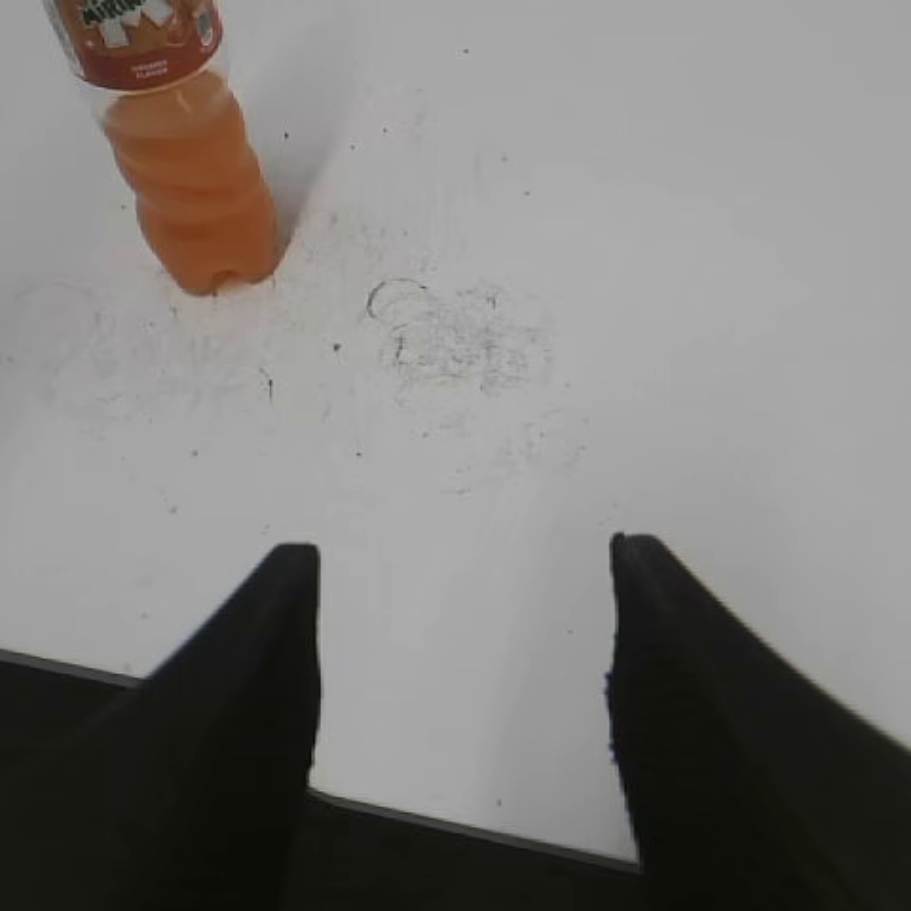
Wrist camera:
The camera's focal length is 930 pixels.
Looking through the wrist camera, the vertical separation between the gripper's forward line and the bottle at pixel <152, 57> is 5.4 cm up.
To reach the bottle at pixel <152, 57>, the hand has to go left.
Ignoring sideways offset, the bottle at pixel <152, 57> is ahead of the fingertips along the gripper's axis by 24.0 cm.
